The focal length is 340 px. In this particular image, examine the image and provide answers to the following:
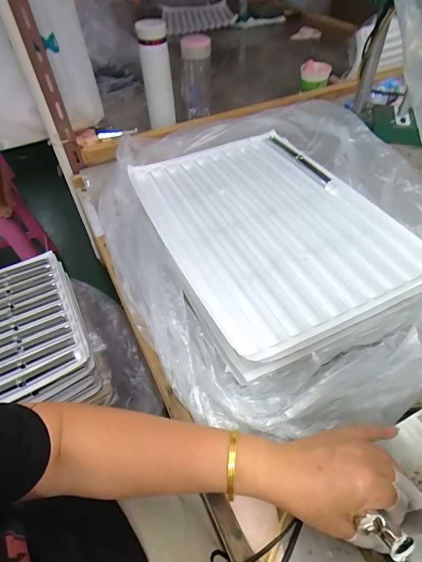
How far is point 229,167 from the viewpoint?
62.9 cm

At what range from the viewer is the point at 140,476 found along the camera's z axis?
29.0cm

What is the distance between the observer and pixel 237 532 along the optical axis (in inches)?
12.83

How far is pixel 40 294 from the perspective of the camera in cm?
66.9

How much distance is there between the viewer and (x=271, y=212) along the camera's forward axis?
52.3 cm

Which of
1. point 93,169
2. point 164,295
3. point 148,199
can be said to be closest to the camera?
point 164,295

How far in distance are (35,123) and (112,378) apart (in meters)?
0.542

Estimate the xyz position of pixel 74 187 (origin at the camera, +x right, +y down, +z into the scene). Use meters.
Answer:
(-0.308, -0.211, 0.763)

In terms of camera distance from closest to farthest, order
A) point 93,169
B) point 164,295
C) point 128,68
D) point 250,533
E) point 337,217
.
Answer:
1. point 250,533
2. point 164,295
3. point 337,217
4. point 93,169
5. point 128,68

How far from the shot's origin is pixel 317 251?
1.532ft

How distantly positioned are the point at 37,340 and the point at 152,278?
27.2 cm

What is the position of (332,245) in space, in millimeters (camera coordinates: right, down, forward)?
(171, -50, 474)

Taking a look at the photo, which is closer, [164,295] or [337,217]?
[164,295]

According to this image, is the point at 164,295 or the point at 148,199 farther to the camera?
the point at 148,199

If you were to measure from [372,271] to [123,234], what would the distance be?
0.398 m

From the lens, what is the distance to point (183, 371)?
40.4 centimetres

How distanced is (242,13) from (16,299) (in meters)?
1.540

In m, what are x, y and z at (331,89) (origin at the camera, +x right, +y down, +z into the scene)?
(0.330, -0.523, 0.924)

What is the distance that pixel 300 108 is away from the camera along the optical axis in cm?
66.1

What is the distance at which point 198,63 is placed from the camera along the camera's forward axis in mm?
785

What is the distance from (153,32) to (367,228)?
65.3cm

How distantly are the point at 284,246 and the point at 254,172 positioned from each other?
0.625ft

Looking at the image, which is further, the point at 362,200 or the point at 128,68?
the point at 128,68
